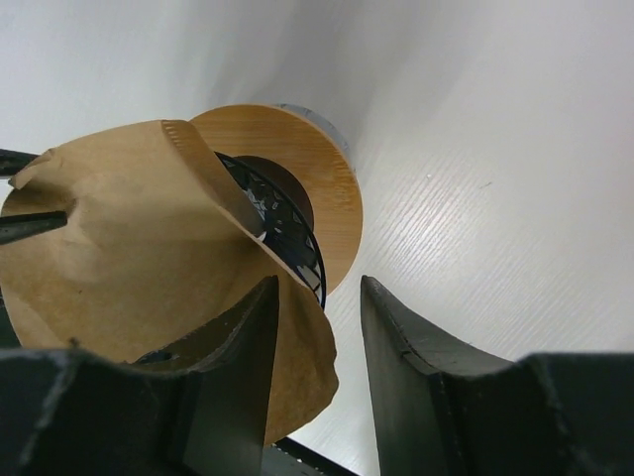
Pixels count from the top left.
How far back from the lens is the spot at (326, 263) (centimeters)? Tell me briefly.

The camera sees the spot at (326, 263) at a depth of 22.2 cm.

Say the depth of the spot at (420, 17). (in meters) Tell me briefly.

From the lens, the spot at (420, 17) is about 0.261 m away.

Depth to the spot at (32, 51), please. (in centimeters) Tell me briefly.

In this image, the depth of the spot at (32, 51) is roughly 30.2 cm.

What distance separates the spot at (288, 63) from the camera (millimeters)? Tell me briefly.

The range from the camera to the spot at (288, 63) is 281 mm.

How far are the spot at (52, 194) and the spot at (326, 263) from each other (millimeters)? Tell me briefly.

The Euclidean distance from the spot at (52, 194) to the spot at (326, 263) measures 137 mm.

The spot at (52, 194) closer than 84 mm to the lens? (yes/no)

no

